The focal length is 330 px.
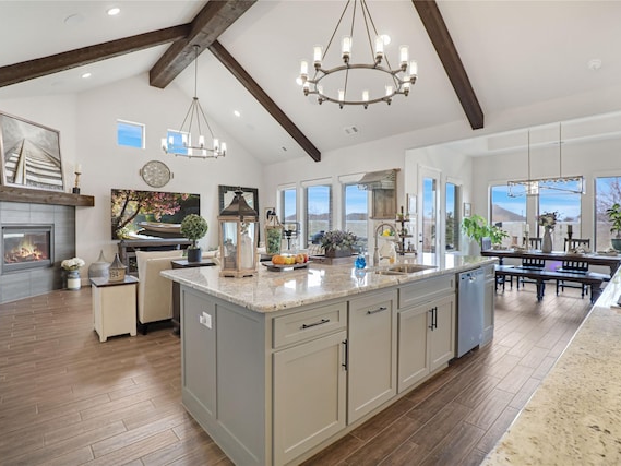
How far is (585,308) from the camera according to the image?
5049 mm

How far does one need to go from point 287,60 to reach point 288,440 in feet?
18.5

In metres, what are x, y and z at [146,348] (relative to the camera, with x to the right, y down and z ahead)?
(-1.74, 1.24, 3.60)

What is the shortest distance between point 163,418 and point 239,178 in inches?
302

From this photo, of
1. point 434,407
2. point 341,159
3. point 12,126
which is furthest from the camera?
point 341,159

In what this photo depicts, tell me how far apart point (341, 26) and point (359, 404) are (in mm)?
4799

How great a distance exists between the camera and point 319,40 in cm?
507

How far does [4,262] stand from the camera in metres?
5.57

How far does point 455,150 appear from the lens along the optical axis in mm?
7916

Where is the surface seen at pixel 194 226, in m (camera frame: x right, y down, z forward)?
(-1.39, -0.08, 4.06)

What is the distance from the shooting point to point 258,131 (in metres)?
8.27

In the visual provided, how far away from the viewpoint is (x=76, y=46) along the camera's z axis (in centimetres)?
462

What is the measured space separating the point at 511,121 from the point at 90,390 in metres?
6.13

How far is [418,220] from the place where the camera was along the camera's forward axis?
6693 millimetres

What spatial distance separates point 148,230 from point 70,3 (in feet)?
16.0

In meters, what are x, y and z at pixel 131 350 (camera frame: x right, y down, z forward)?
(-1.87, 1.24, 3.55)

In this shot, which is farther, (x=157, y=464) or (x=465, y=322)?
(x=465, y=322)

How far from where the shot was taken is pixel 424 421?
2248 mm

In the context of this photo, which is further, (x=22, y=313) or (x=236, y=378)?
(x=22, y=313)

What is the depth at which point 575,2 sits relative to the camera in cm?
337

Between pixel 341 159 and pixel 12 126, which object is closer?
pixel 12 126

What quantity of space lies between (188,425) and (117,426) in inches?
18.5

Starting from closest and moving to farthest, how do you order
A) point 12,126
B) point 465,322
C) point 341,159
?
point 465,322 → point 12,126 → point 341,159
